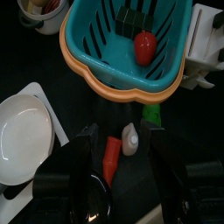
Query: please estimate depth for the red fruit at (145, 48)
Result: Around 29.2 centimetres.
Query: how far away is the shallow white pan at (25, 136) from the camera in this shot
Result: Around 25.7 centimetres.
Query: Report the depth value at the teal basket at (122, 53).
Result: Around 33.2 centimetres.
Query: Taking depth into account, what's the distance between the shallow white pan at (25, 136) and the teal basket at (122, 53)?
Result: Around 24.5 centimetres.
